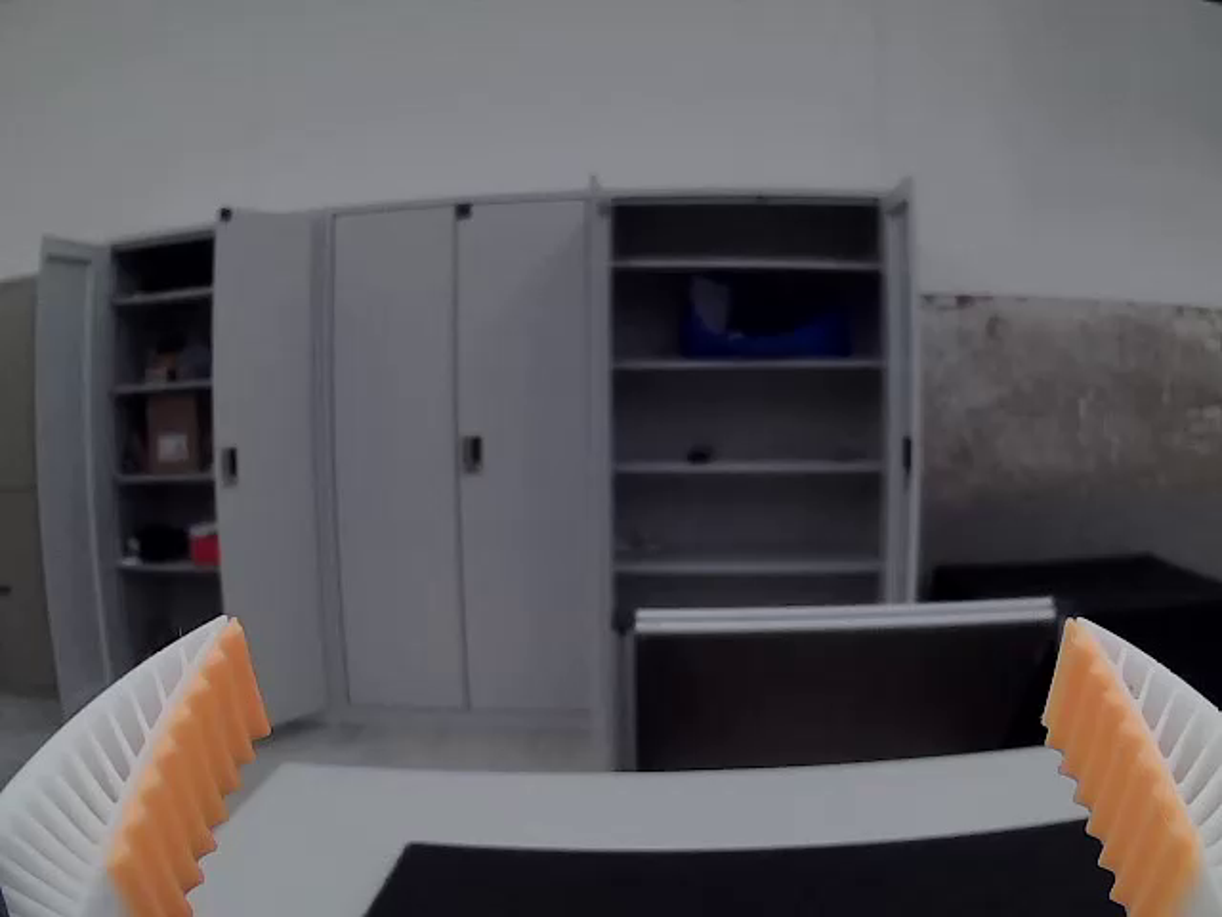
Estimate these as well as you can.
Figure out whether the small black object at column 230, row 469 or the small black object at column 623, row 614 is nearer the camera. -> the small black object at column 623, row 614
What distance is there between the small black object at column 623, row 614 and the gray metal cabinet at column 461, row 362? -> ~194.9 centimeters
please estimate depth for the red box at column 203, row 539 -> ~357.1 centimeters
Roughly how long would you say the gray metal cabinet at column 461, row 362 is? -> ~173.4 centimeters
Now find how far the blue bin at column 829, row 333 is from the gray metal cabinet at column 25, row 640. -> ~344.2 centimeters
